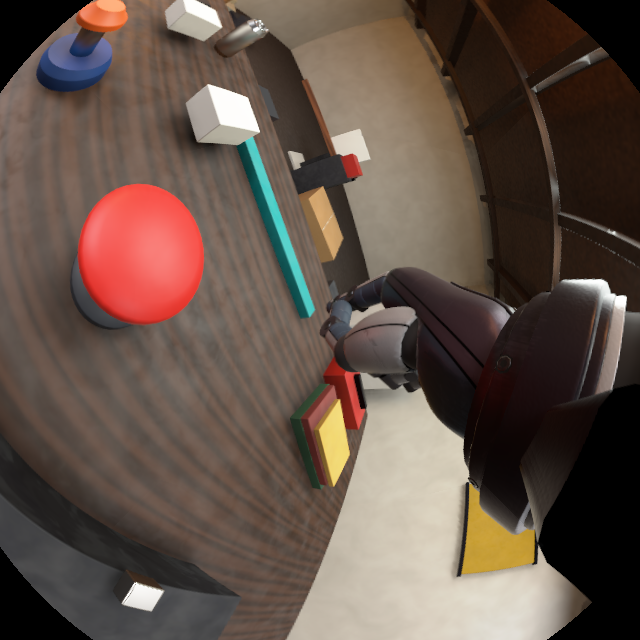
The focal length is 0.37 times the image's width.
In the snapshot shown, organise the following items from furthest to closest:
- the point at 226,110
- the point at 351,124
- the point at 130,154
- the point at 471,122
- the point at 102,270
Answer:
the point at 351,124 → the point at 471,122 → the point at 226,110 → the point at 130,154 → the point at 102,270

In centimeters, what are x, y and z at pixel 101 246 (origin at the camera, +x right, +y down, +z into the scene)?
(-12.7, -4.3, 9.1)

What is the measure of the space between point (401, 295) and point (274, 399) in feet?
1.183

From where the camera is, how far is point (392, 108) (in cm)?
291.4

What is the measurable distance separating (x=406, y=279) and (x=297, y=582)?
0.722m

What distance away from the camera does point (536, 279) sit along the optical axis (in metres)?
2.089

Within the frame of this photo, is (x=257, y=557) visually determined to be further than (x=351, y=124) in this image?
No

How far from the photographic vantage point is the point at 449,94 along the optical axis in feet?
7.773

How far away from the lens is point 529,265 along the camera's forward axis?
222.6 centimetres

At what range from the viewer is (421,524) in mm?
1261

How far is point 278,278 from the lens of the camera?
1.477 feet

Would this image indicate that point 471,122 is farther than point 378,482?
Yes

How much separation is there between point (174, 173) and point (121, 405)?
0.954ft

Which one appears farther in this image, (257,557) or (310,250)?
(310,250)

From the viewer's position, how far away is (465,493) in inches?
51.73

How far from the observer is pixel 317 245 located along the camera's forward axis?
1840mm

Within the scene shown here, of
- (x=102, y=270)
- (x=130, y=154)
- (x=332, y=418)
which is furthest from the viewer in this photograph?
(x=332, y=418)

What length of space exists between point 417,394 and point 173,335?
2763mm

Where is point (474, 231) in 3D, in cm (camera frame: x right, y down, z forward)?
(296.2, -169.6, 364.2)

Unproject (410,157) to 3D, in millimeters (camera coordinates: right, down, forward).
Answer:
(1637, -2940, 3357)

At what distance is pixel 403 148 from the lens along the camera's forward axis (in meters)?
3.304

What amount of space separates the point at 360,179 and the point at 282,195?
13.897 feet

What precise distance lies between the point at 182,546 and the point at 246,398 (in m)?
0.250
